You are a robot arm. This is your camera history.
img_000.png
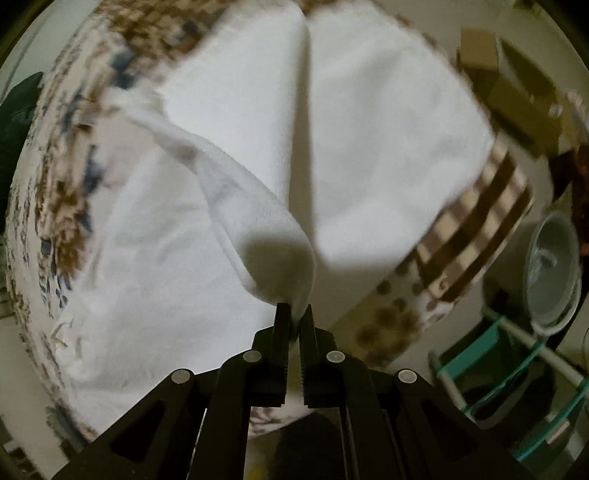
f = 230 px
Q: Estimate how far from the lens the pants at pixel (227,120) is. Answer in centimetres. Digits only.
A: 13.0
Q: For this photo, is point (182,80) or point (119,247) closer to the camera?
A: point (182,80)
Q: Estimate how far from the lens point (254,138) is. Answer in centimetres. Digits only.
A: 13.0
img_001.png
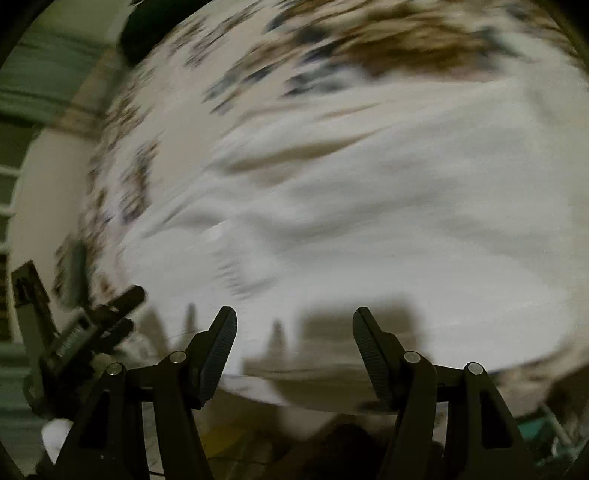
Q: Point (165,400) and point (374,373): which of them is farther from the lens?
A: point (374,373)
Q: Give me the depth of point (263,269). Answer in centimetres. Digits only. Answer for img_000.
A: 12.5
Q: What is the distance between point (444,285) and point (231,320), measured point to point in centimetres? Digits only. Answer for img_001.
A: 13.6
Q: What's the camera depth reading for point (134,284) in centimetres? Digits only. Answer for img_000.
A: 17.4
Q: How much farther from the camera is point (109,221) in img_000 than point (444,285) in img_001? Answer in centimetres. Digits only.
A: 3.4
